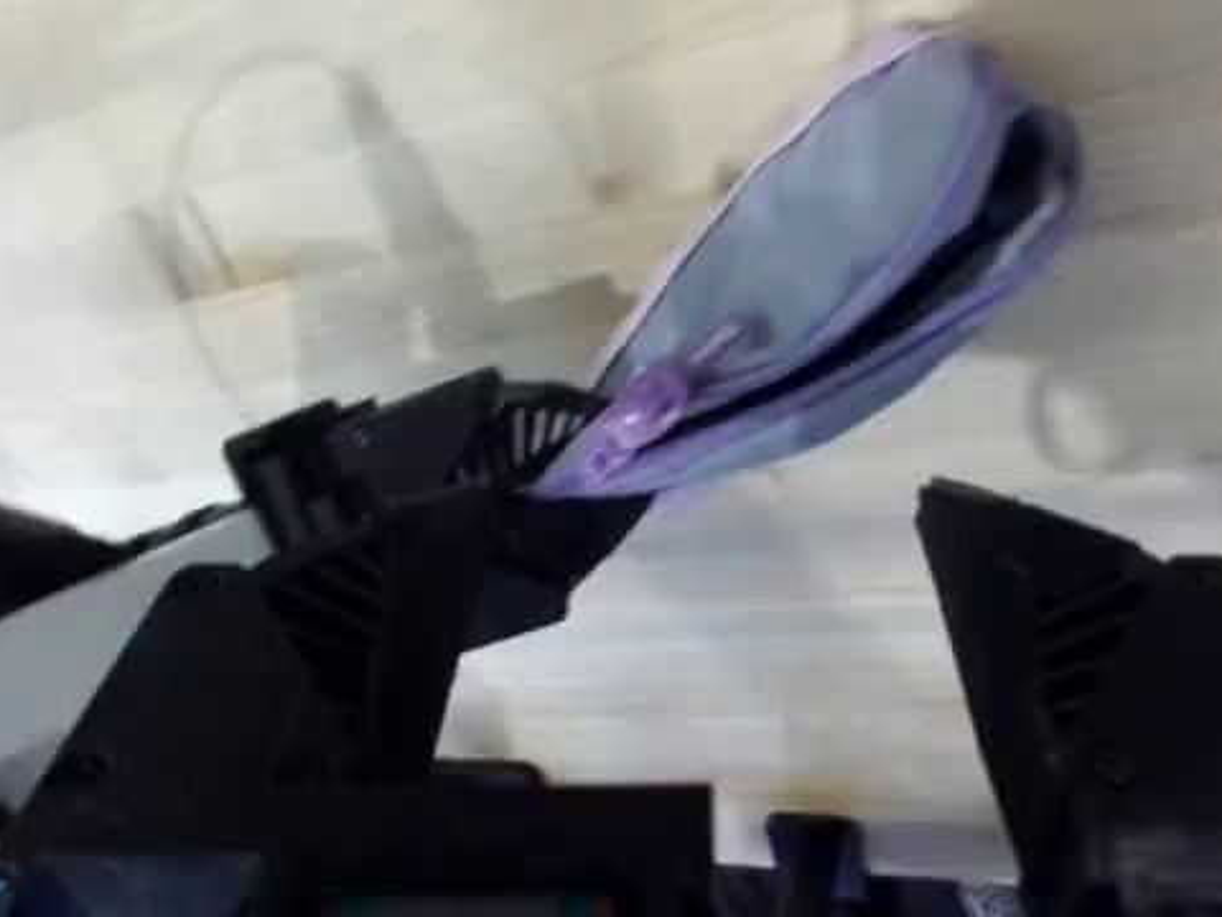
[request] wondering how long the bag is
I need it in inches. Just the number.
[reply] 6.5
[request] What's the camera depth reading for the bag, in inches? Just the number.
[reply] 9.8
